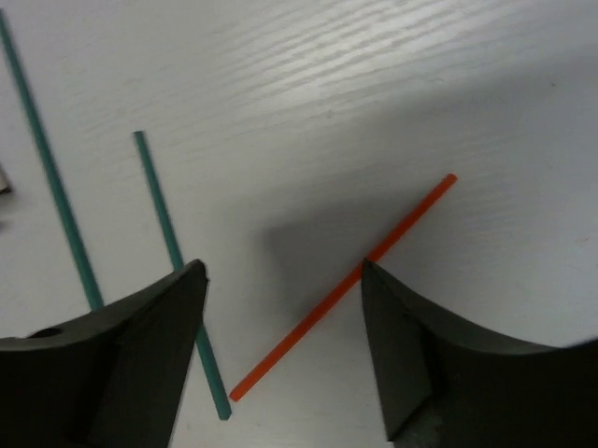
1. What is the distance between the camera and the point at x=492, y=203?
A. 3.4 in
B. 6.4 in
B
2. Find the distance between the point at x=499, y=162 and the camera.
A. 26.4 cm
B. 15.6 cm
B
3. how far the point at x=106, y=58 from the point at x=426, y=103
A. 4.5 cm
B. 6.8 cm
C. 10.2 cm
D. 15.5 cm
D
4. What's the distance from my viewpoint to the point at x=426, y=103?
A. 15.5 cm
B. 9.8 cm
A
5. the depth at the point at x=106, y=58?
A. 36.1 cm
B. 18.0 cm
B
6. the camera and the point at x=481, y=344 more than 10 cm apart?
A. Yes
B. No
B
